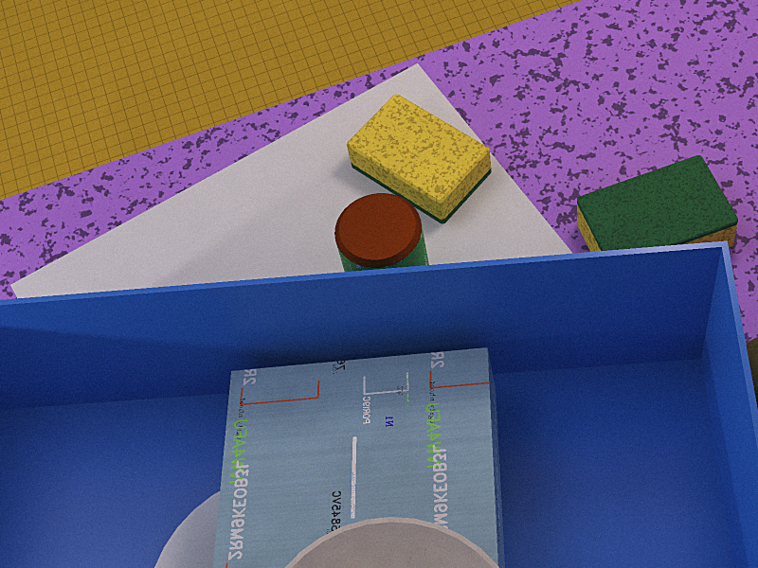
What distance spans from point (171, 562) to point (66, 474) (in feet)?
0.42

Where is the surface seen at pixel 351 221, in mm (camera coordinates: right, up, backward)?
(-20, 47, -989)

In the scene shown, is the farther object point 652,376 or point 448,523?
point 652,376

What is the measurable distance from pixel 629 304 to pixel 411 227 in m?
0.17

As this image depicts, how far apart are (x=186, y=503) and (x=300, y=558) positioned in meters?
0.28

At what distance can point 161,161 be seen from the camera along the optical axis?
47.09 inches

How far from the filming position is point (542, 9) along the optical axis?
6.835ft

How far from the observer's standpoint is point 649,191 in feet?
3.50

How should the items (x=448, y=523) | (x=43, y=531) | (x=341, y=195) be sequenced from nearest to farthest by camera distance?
(x=448, y=523) < (x=43, y=531) < (x=341, y=195)

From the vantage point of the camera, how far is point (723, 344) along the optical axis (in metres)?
0.91

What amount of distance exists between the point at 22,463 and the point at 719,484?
0.55m

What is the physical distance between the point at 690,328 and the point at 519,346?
0.13 meters

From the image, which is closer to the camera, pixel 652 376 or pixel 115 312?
pixel 115 312

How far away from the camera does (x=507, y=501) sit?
0.99 m

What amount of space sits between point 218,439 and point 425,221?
258mm

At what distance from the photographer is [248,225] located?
1.15 m

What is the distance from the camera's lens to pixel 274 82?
207.8 cm

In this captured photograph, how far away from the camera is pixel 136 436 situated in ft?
3.46

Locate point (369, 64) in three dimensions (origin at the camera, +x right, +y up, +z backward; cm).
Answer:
(-1.4, 34.6, -207.2)

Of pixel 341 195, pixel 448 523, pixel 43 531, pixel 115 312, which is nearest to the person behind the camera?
pixel 448 523

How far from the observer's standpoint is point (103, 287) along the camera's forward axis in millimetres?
1135

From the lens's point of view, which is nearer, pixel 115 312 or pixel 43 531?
pixel 115 312

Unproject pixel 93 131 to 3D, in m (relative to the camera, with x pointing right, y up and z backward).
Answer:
(-0.451, 0.242, -2.075)
